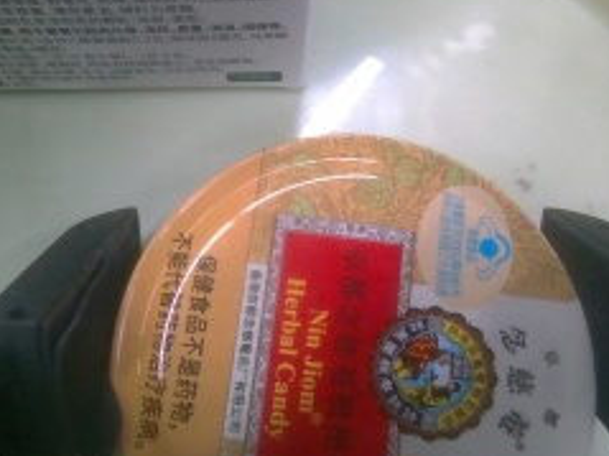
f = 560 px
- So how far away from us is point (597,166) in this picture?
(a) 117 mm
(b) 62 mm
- (a)
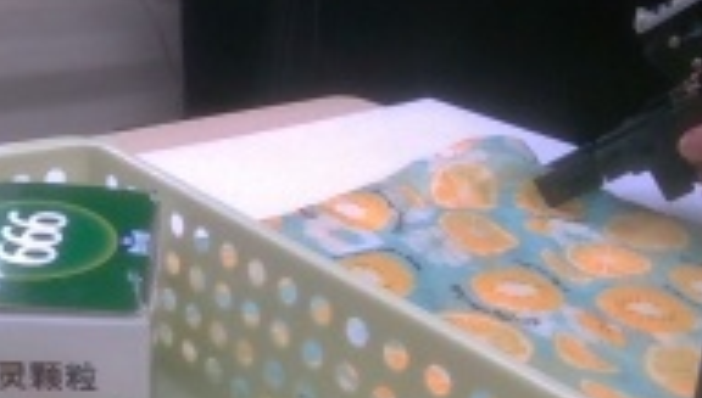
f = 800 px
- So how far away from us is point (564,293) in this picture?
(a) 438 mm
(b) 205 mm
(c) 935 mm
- (a)
